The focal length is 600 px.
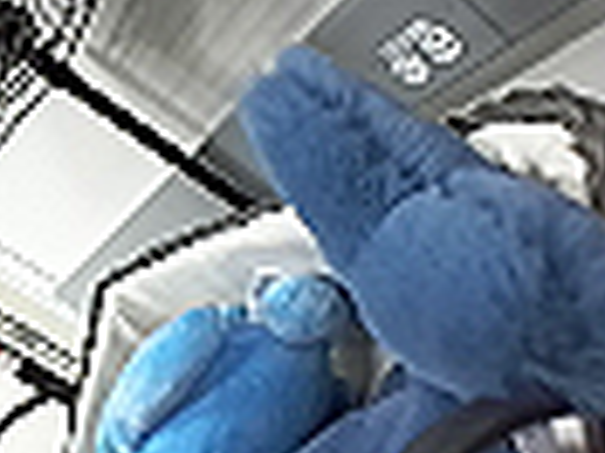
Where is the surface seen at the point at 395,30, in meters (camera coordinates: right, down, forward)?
(0.079, -0.168, 0.512)

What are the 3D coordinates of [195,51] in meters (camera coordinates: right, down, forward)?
(-0.127, -0.208, 0.701)

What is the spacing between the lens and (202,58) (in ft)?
2.317

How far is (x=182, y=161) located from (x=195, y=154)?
3.7 cm

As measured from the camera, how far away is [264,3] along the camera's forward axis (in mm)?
607

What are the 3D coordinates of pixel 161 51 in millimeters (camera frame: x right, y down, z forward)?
(-174, -216, 726)

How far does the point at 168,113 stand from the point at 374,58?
37.0 cm

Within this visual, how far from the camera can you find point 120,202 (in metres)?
1.034

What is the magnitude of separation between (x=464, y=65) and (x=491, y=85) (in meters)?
0.072

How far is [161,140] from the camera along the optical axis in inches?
30.28

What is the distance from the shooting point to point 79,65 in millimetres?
810

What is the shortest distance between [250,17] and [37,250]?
990 millimetres

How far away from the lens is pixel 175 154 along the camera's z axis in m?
0.773

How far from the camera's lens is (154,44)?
0.721 metres

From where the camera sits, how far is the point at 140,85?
792 millimetres

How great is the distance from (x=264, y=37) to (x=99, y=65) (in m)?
0.277

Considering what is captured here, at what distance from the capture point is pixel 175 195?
93.9cm
